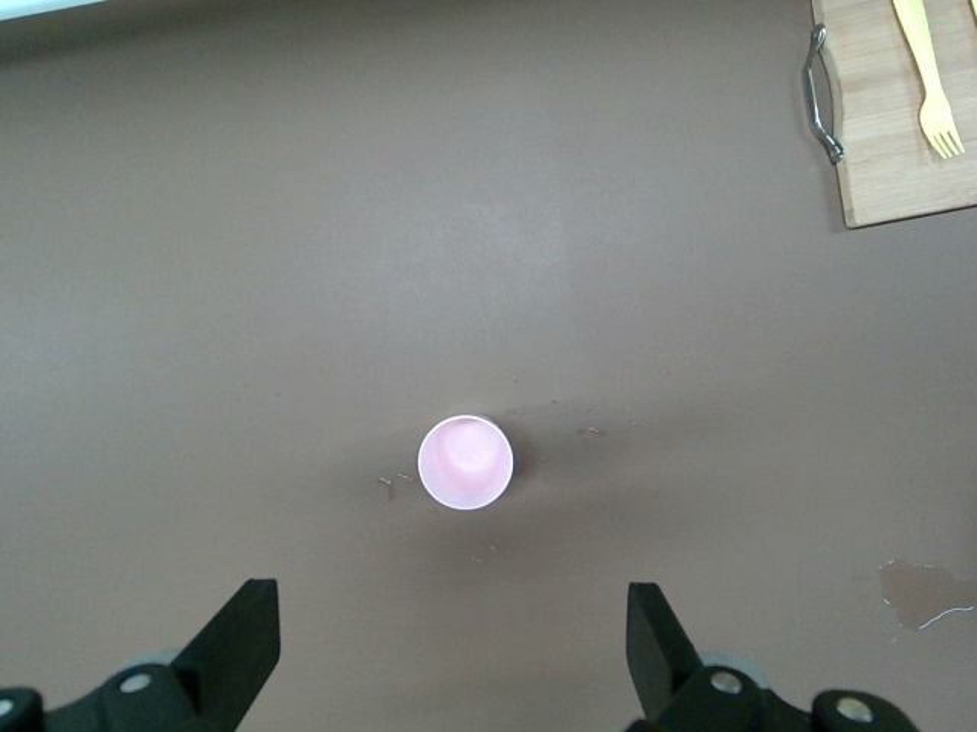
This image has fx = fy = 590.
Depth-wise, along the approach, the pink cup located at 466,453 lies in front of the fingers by 37.8 cm.
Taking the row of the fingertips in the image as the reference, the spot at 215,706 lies below it.
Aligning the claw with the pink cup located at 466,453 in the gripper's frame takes 1.5 cm to the left and 4.6 cm down.
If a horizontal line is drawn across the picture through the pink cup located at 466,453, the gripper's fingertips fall below it.
